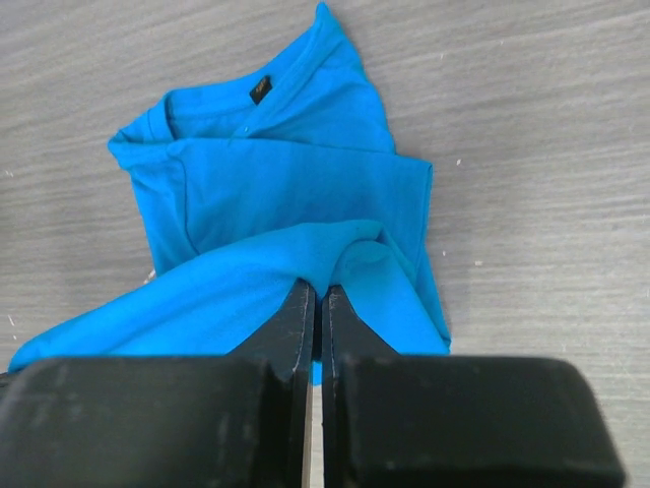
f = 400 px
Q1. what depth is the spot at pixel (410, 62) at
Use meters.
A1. Approx. 0.245 m

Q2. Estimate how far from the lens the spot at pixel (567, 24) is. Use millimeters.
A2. Approx. 217 mm

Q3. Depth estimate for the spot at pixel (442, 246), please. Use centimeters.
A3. Approx. 25.3 cm

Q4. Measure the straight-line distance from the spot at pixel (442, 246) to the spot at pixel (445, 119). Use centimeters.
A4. Approx. 7.9 cm

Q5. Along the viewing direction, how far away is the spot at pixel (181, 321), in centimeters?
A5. Approx. 18.6 cm

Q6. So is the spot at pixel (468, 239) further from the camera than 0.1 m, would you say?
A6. Yes

